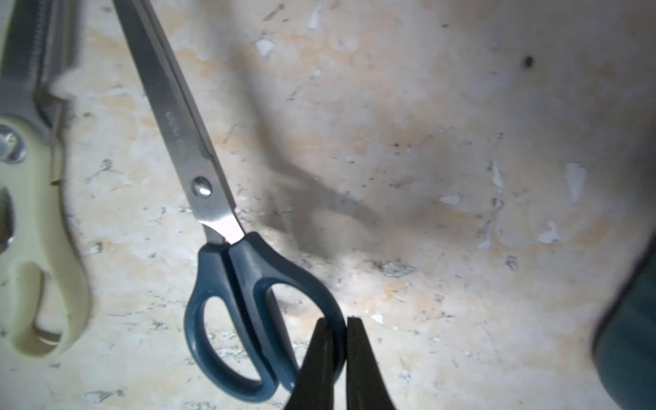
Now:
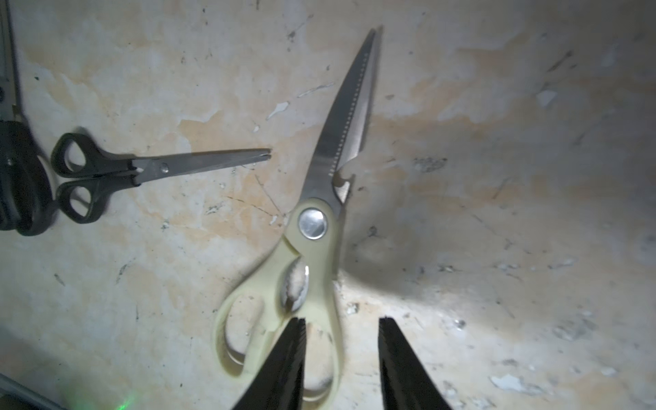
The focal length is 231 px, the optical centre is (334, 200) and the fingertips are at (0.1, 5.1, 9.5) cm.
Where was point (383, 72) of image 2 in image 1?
out of view
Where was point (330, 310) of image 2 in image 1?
[48, 247]
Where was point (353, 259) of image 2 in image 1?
[88, 195]
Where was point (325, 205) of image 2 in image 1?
[25, 124]
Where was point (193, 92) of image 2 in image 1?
out of view
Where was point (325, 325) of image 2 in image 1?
[43, 262]
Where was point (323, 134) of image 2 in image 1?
[10, 34]
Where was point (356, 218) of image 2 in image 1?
[85, 146]
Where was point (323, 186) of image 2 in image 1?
[20, 101]
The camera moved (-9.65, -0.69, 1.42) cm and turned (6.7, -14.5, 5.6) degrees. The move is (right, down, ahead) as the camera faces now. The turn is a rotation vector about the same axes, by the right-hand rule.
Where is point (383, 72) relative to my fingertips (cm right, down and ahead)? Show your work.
Match in image 1: out of view, so can't triangulate
Estimated depth ~ 10.6 cm
Right of the camera ~ 2.2 cm
Down from the camera ~ -5.5 cm
From the fingertips = (right, down, depth) - fingertips = (2.2, -5.5, 10.6) - (0.1, 5.1, 9.5) = (2.1, -10.6, 1.1) cm
Is that point where the fingertips would close? no
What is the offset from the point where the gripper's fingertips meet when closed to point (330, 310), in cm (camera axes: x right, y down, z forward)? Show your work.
Match in image 1: (48, 247)
Lens distortion: small
With the camera's turn undone = (48, 247) rotated by (-6.7, 14.5, -5.6) degrees = (162, 282)
Shift in x = 162 - 330 = -168 px
Pixels from centre = 162 - 334 = -172 px
Depth = (focal length * move right - pixels from centre * move ahead) / shift = (231 * (-9.65) - (-172) * 1.42) / (-168) = (-2229.15 - (-244.24)) / (-168) = -1984.91 / (-168) = 11.8 cm
Right of the camera ~ -0.2 cm
Down from the camera ~ 5.3 cm
From the fingertips = (right, down, depth) - fingertips = (-0.2, 5.3, 11.8) - (0.1, 5.1, 9.5) = (-0.3, 0.2, 2.3) cm
Is that point where the fingertips would close? no
